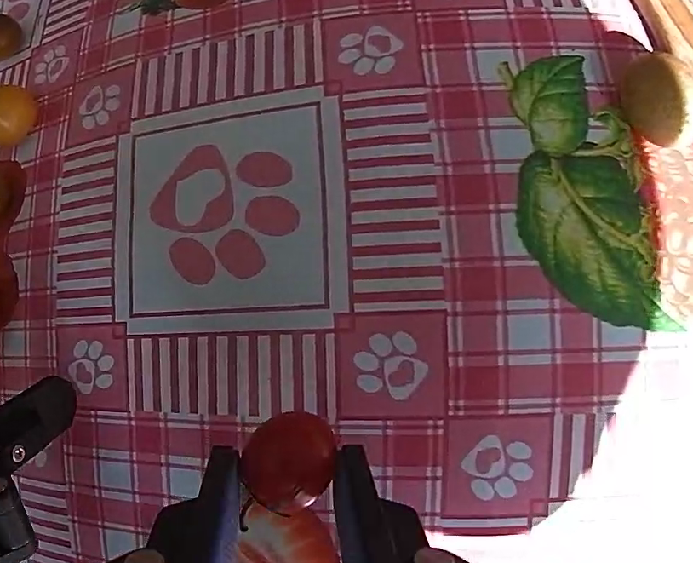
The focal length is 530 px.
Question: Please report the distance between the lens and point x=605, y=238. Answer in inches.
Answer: 5.1 inches or so.

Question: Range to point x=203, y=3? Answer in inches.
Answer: 6.4 inches from the camera.

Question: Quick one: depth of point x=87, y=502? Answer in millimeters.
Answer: 149 millimeters, roughly.

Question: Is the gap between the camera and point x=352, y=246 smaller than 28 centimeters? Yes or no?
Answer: Yes

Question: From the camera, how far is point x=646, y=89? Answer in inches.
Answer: Roughly 4.5 inches from the viewpoint.

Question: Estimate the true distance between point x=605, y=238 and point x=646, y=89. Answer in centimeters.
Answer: About 4.3 centimeters.

